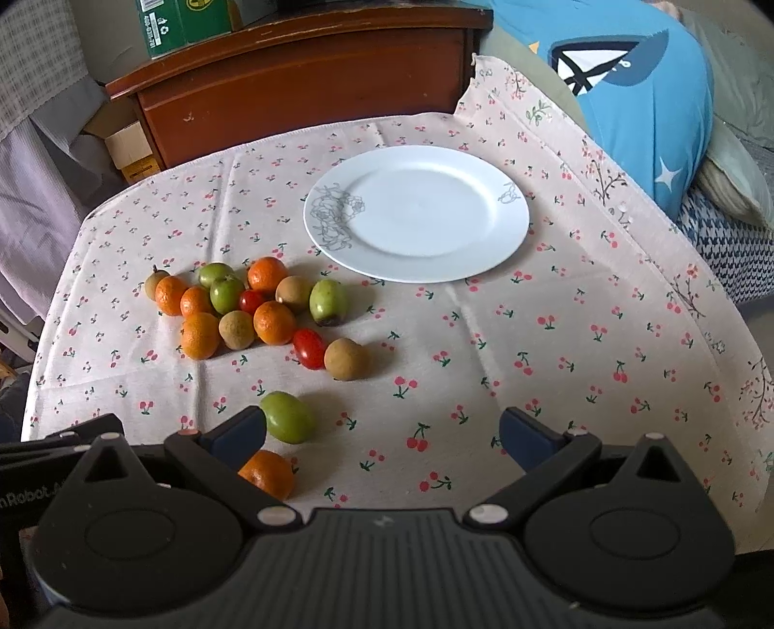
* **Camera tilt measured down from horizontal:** 55°
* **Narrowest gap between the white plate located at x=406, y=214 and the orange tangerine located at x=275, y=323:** 6.0 centimetres
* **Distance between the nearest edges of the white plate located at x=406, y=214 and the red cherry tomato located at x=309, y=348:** 6.2 centimetres
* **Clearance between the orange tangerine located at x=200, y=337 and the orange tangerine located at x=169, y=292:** 3.4 centimetres
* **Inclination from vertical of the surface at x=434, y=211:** 88°
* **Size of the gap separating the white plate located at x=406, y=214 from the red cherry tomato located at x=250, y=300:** 6.3 centimetres
